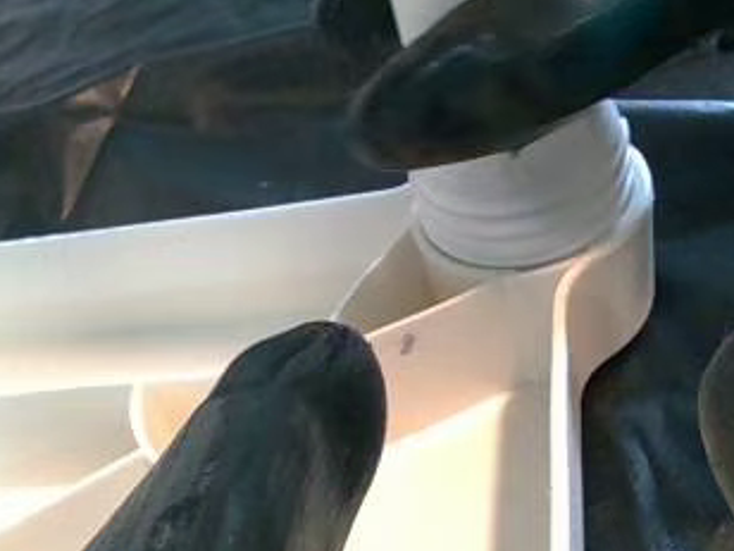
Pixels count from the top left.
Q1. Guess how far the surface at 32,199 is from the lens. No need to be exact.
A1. 28cm

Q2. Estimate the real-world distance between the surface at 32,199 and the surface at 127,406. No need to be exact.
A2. 12cm

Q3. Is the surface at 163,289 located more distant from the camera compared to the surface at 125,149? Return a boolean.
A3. false

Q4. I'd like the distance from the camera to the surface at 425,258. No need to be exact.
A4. 19cm

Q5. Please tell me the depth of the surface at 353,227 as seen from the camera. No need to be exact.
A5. 21cm

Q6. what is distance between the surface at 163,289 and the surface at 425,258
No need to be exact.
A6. 7cm

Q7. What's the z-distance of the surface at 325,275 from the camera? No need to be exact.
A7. 21cm

